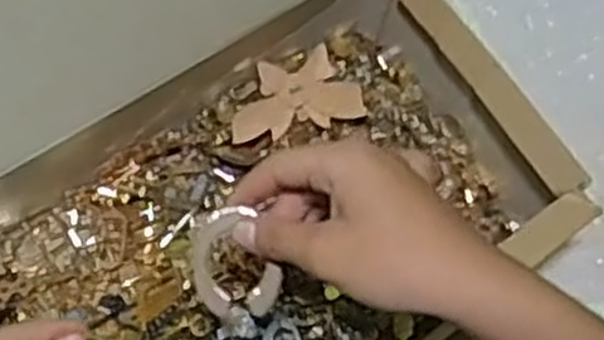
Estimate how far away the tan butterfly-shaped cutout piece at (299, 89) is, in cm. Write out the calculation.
Edges: (231, 125), (361, 88)
True size ~ 8.5 cm
Apparent size = sqrt((361 - 231)**2 + (125 - 88)**2) = 135 px
Focal length ~ 940 px
Distance from the camera = focal length * true size / apparent size = 940 * 8.5 / 135 = 59.2 cm
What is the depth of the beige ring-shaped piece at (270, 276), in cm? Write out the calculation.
Edges: (228, 206), (228, 320)
True size ~ 5.4 cm
Apparent size = 320 - 206 = 114 px
Distance from the camera = focal length * true size / apparent size = 940 * 5.4 / 114 = 44.5 cm
